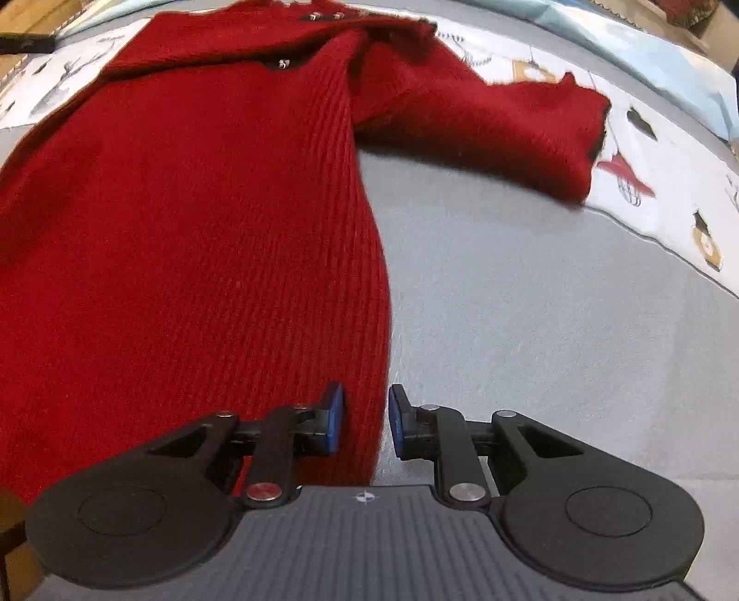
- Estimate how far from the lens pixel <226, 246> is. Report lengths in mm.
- Looks like 195 millimetres.
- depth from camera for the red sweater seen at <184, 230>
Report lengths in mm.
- 199 millimetres, roughly.
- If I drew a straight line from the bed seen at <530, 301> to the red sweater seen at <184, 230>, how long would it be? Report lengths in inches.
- The distance is about 9.0 inches.
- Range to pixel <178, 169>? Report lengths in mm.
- Somewhere near 217 millimetres.
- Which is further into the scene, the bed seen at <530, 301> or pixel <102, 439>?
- The bed seen at <530, 301> is deeper.
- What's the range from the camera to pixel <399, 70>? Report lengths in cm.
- I'd estimate 24.0 centimetres.
